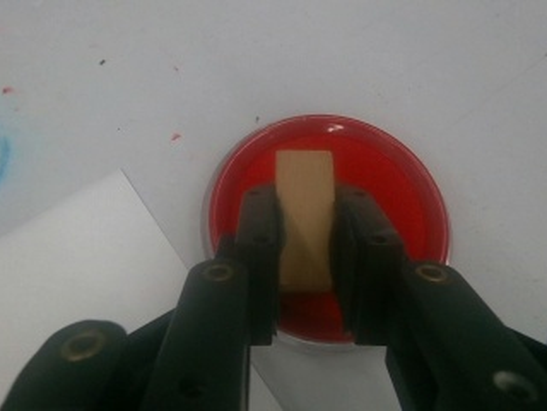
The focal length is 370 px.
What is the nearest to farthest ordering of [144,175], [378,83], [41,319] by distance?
[41,319] < [144,175] < [378,83]

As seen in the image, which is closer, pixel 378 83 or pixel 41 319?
pixel 41 319

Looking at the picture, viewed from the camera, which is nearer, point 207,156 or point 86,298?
point 86,298

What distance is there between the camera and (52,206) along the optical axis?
130 mm

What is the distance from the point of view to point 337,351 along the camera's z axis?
11.5 cm

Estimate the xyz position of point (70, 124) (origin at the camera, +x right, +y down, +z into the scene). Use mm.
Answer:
(-79, -32, 143)

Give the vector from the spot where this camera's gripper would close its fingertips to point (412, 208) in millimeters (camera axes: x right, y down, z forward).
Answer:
(37, -6, 10)

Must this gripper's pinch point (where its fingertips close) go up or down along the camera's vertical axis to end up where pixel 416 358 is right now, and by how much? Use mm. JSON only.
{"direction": "down", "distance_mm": 20}

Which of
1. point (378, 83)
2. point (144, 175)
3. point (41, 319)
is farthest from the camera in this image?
point (378, 83)

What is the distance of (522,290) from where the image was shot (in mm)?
126

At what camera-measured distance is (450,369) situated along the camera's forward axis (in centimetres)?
5.1

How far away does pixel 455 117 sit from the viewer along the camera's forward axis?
15.4 centimetres

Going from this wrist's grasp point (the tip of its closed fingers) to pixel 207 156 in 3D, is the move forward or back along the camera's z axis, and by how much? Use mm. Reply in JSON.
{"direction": "forward", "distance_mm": 28}

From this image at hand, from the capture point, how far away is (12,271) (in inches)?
4.73

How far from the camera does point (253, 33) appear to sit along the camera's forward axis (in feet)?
0.547

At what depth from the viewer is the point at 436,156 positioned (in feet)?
0.478

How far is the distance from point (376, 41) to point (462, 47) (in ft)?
0.131

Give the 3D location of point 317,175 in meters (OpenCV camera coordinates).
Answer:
(0.011, -0.008, 0.096)

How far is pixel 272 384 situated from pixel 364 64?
133 mm

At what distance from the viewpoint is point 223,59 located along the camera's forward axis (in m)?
0.160

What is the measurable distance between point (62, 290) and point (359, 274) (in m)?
0.097

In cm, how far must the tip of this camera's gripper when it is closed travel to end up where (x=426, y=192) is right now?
4.4

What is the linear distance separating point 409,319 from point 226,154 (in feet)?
0.313

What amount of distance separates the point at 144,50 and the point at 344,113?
0.295ft

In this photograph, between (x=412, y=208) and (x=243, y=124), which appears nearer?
(x=412, y=208)

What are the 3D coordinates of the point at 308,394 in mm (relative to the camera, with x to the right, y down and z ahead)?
(10, 56, 110)

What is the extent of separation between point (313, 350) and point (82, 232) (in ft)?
0.283
